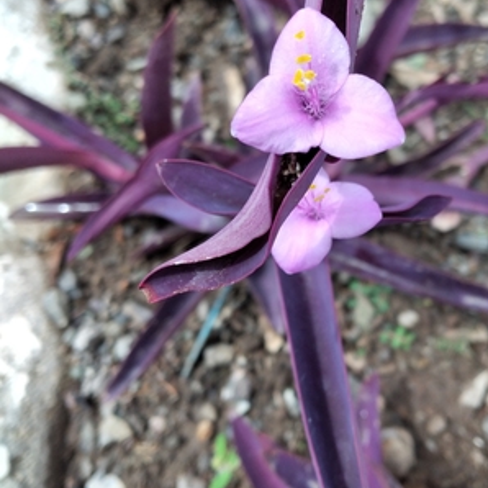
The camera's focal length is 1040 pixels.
Query: depth from camera for the small pebble at pixel (x=398, y=451)
(in inches) Digits only.
Result: 17.7
Query: I'm about to grab the small pebble at pixel (x=398, y=451). How wide is it in inches? Digits only.
Result: 0.6
Query: What is the longest dimension of the small pebble at pixel (x=398, y=451) in inches? Digits only.
Result: 0.9
